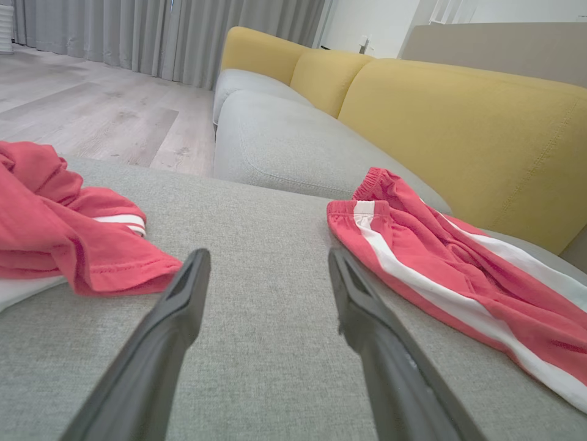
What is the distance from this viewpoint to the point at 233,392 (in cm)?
15.0

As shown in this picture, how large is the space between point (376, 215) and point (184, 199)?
0.196m

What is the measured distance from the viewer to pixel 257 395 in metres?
0.152

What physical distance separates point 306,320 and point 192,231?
0.123 meters

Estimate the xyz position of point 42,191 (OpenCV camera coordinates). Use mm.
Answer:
(-162, -19, 178)

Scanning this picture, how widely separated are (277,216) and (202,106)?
2.392m

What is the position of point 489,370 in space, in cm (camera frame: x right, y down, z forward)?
(14.6, 11.2, 22.5)

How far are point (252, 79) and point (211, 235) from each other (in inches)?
78.14

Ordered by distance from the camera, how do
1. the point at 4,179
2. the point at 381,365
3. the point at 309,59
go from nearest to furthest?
the point at 381,365, the point at 4,179, the point at 309,59

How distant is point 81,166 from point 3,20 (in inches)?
118.45

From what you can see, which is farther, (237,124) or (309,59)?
(309,59)

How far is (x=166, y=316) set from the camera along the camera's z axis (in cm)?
7.3

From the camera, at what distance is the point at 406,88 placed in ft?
3.761

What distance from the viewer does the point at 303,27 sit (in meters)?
3.227

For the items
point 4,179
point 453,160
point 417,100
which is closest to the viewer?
point 4,179

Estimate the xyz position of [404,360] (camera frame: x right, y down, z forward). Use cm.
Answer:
(2.5, 3.2, 6.8)

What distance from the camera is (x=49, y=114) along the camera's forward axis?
53.71 inches

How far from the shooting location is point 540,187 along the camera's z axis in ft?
2.296

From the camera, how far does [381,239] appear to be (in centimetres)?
27.6

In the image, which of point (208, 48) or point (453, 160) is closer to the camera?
point (453, 160)

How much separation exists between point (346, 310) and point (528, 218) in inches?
33.13

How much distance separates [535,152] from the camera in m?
0.687

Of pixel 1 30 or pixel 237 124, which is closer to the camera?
pixel 237 124
